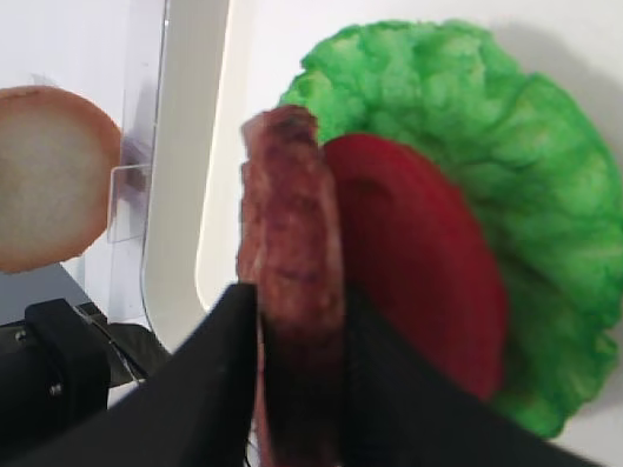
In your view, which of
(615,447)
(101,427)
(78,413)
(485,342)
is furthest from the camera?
(78,413)

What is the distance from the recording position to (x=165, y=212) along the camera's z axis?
0.267 meters

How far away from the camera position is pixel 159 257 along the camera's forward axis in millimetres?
276

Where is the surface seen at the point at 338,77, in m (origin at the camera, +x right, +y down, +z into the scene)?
(0.008, -0.046, 0.167)

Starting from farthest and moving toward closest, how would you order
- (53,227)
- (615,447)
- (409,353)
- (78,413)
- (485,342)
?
1. (78,413)
2. (53,227)
3. (615,447)
4. (485,342)
5. (409,353)

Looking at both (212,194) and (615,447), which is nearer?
(615,447)

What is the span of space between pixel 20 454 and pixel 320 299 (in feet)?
1.332

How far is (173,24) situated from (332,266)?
0.170 metres

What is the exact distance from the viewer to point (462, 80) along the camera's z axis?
14.0 cm

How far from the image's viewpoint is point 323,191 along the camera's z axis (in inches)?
4.09

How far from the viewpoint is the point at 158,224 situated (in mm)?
268

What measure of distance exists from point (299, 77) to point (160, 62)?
90 millimetres

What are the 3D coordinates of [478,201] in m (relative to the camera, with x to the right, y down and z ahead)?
(0.041, -0.008, 0.142)

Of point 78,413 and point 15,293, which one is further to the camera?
point 15,293

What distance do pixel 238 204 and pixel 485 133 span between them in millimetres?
142

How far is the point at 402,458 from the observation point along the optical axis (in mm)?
62

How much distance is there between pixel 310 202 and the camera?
10.2cm

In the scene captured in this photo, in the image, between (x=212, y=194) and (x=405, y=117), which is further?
(x=212, y=194)

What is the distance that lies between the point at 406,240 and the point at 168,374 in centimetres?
6.5

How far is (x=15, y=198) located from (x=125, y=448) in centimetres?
24.7

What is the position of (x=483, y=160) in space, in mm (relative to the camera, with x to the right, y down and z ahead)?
(41, -18, 139)

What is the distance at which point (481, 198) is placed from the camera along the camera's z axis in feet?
0.464

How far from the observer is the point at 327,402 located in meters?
0.102
